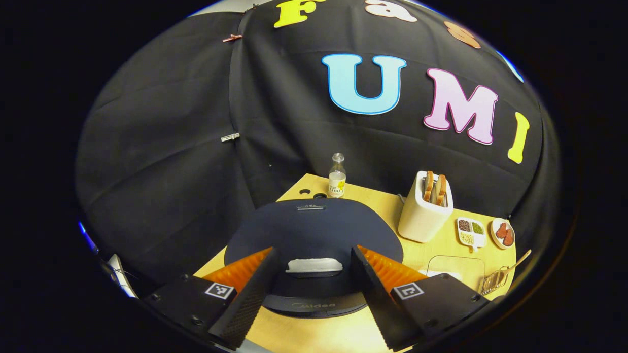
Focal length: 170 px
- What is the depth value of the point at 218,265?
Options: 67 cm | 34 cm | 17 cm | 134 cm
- 34 cm
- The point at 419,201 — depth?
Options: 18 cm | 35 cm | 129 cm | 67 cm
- 35 cm
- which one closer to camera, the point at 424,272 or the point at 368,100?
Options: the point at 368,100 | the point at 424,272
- the point at 424,272
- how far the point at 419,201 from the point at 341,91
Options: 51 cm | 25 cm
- 51 cm
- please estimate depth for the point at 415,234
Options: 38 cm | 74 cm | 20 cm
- 38 cm
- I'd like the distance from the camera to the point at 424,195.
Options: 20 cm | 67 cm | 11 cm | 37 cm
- 37 cm
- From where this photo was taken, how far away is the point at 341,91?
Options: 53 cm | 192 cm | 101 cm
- 53 cm
